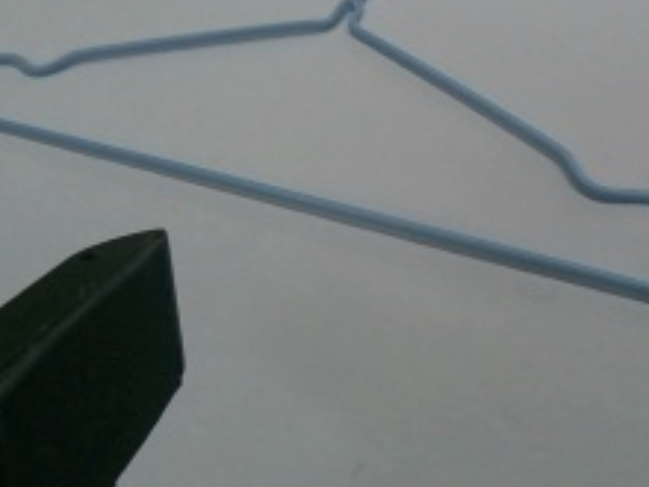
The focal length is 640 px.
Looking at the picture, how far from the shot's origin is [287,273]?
238 millimetres

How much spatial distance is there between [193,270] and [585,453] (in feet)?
0.495

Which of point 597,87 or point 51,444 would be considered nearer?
point 51,444

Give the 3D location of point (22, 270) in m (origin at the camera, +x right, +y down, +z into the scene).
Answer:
(-0.114, 0.010, 0.268)

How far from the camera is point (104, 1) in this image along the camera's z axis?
1.194 ft

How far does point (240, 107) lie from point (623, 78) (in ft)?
0.547

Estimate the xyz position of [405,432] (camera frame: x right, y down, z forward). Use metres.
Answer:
(0.025, 0.057, 0.194)

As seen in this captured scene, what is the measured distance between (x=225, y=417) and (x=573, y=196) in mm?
143

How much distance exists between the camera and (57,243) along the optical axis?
0.272 metres

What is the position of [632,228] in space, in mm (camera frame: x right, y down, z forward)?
(108, -5, 212)

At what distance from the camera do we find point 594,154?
23.3 centimetres

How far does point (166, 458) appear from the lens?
0.210 m

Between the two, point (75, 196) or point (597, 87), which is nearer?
point (597, 87)

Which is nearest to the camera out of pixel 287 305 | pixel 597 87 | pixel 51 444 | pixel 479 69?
pixel 51 444

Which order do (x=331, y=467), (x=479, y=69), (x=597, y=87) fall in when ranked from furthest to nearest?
(x=479, y=69)
(x=597, y=87)
(x=331, y=467)

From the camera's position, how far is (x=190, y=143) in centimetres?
28.7

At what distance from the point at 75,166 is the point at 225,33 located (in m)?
0.095

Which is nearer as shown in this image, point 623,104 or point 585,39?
point 623,104

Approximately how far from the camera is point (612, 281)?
8.00 inches

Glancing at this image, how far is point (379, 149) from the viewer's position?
0.261m

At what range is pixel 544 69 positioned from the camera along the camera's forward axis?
10.38 inches

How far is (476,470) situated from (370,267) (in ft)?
0.260
